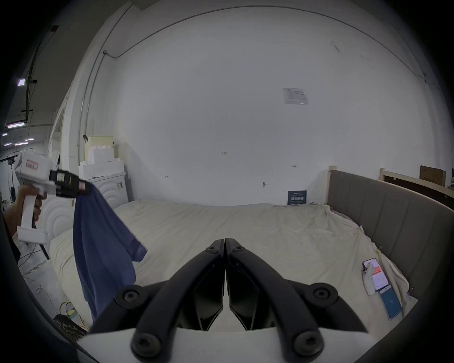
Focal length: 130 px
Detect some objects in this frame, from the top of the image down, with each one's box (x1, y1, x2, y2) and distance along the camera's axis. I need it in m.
1. white cabinet: [87, 172, 129, 209], 1.147 m
2. blue box: [287, 190, 307, 205], 1.109 m

